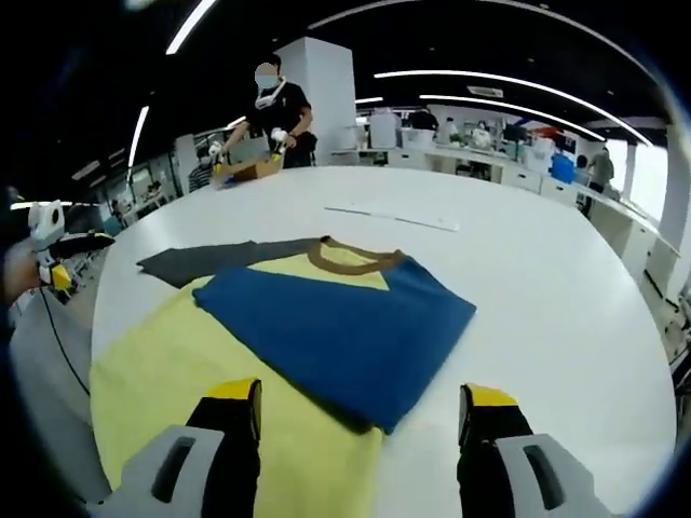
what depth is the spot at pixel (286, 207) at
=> 0.545 meters.
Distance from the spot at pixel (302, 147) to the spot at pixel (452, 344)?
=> 1.637 meters.
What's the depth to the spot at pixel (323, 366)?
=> 0.166 meters.
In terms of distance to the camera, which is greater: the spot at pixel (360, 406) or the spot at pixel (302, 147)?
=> The spot at pixel (302, 147).
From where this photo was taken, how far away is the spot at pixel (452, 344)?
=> 0.179 meters.
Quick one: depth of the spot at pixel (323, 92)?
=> 2.279 meters.
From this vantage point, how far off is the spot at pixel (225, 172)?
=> 1.093 meters.
